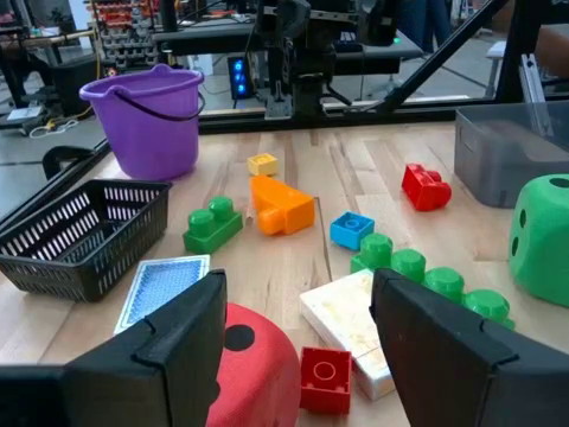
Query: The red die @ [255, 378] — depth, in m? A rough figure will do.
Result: 0.17 m or so.
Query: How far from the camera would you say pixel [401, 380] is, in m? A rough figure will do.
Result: Maybe 0.09 m.
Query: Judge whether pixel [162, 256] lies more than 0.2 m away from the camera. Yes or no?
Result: yes
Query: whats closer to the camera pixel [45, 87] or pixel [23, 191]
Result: Pixel [23, 191] sits closer.
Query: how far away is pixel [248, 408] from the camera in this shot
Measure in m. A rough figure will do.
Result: Estimated at 0.16 m.
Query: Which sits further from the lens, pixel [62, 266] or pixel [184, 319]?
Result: The farther one is pixel [62, 266].
